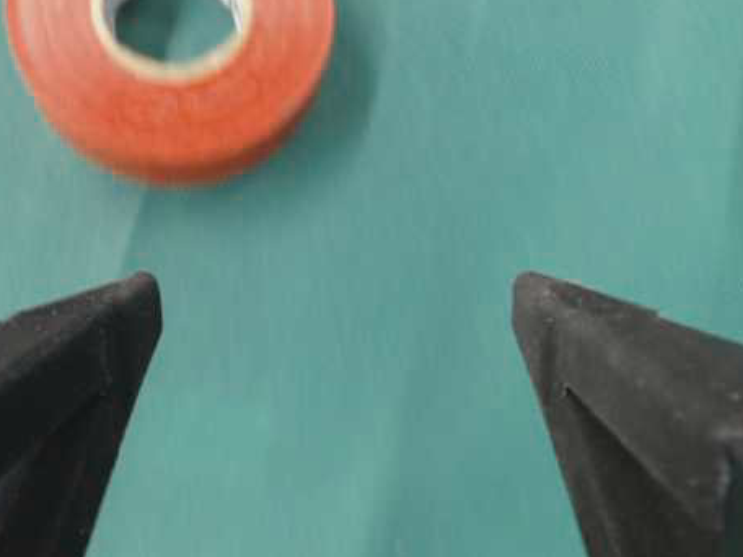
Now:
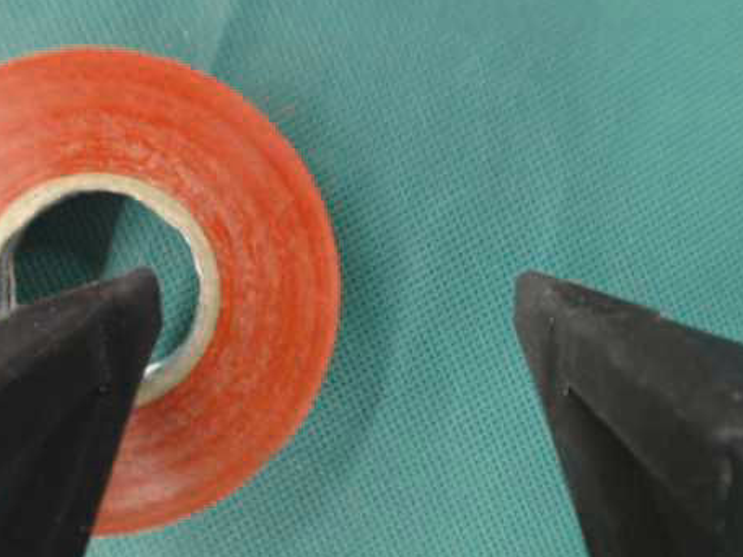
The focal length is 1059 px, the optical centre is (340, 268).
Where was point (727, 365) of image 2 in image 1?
on the gripper
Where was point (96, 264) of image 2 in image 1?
[170, 26]
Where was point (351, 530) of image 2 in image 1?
[359, 204]
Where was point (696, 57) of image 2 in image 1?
out of view
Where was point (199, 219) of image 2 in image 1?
out of view
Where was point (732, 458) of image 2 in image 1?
on the gripper
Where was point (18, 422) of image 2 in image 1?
on the gripper
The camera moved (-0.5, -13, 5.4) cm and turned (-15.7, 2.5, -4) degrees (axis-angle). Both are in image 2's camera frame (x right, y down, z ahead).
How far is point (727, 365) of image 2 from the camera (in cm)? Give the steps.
Match in image 1: it moves with the camera, so can't triangulate
Estimated depth: about 9.9 cm
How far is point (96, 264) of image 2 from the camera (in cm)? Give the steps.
Match in image 1: (170, 26)
Lens distortion: small
Corrected for the turn = (170, 26) rotated by (15.7, -2.5, 4) degrees = (131, -327)
Parallax in y = -327 - 264 = -591 px
Pixels from centre = -327 - 268 = -595 px
Depth = (focal length * move down - pixels from centre * move ahead) / parallax = (1059 * (-13) - (-595) * 5.4) / (-591) = (-13767 - (-3213)) / (-591) = -10554 / (-591) = 17.9 cm
